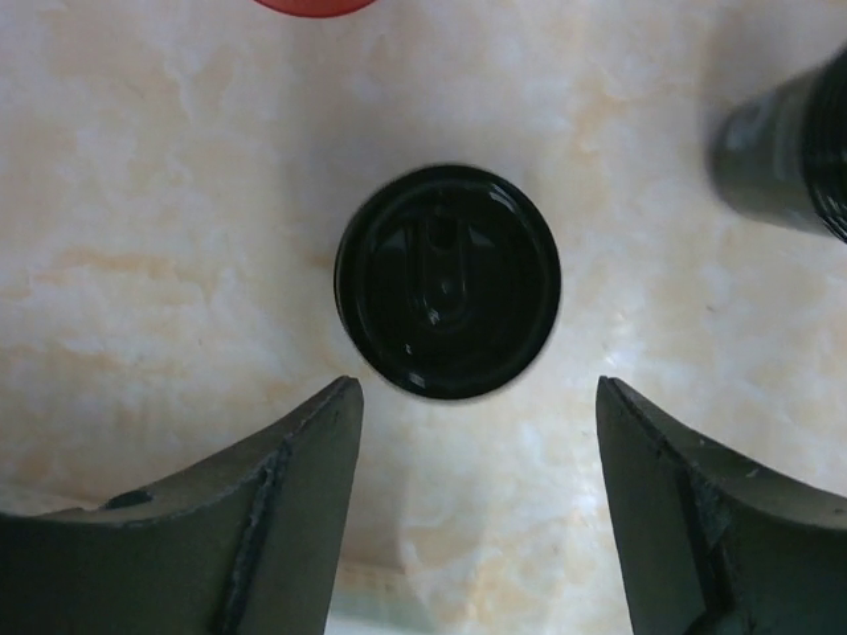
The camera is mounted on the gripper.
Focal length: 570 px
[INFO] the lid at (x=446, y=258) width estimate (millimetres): 89
